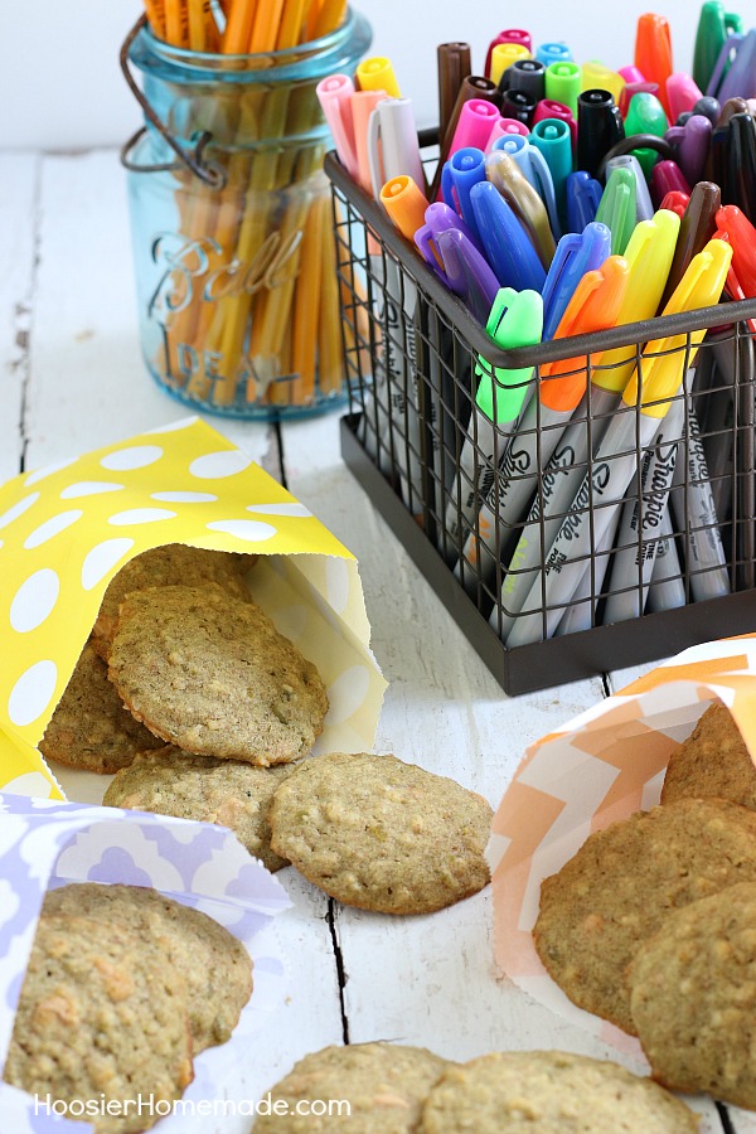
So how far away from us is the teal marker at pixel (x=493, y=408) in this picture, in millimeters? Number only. 654
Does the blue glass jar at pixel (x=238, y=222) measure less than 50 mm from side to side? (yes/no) No.
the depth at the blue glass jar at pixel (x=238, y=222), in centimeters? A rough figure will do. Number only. 82
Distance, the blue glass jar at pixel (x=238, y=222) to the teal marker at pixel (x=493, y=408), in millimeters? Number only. 204
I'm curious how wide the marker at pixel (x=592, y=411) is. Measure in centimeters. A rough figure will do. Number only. 1
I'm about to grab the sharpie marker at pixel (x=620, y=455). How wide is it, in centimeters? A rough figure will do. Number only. 1
